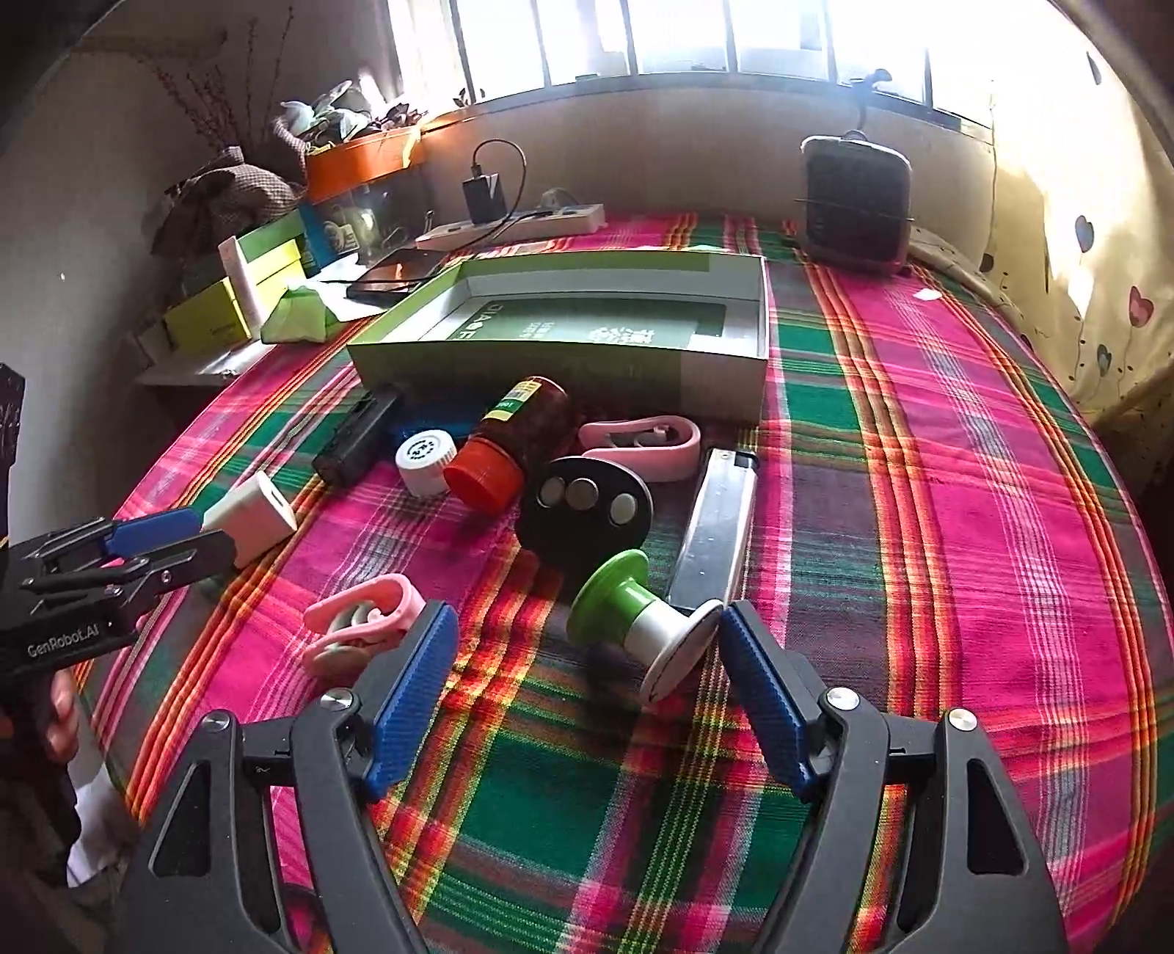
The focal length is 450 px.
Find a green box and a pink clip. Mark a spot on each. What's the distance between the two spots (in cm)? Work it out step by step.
Green box: pixel (637, 332), depth ≈ 26.7 cm
Pink clip: pixel (658, 461), depth ≈ 17.0 cm
Gap in the image plane ≈ 8.8 cm
Depth gap = 26.7 − 17.0 = 9.7 cm
Straight-line distance = √(gap in the image plane² + depth gap²) = √(8.8² + 9.7²) = 13.1 cm
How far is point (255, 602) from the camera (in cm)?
16.0
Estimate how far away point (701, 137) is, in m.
0.462
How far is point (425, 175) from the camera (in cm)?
62.7
